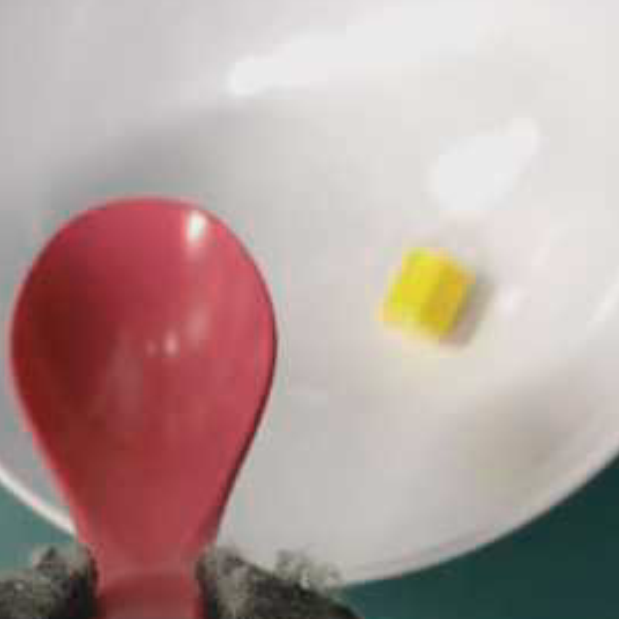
For this image, determine the depth of the bowl.
(a) 609 millimetres
(b) 74 millimetres
(c) 302 millimetres
(d) 150 millimetres

c

how far apart the tiny yellow block at (428, 287) and the bowl at (532, 114)
(a) 42 millimetres
(b) 28 millimetres

a

open gripper how much for the tiny yellow block?

13 millimetres

